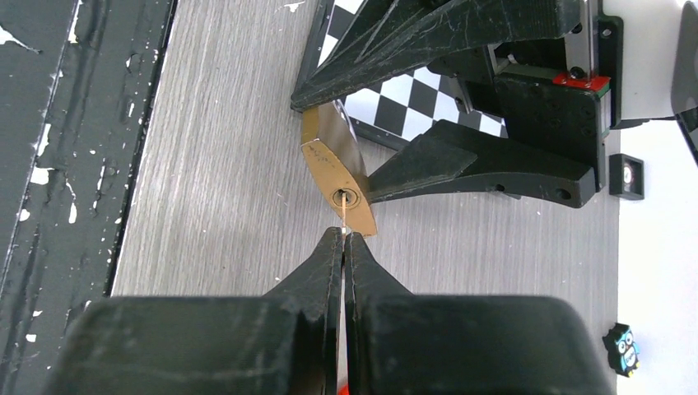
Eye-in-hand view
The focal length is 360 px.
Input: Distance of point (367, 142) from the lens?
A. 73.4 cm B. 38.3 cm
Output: B.
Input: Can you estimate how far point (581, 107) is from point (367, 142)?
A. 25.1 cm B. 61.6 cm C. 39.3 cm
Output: A.
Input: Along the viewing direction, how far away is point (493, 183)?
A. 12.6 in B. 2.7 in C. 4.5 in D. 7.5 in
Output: D.
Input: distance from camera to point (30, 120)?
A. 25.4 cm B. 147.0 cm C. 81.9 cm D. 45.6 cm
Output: A.
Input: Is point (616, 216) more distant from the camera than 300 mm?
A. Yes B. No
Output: A.
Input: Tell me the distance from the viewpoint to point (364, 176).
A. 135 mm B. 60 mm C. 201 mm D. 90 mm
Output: C.
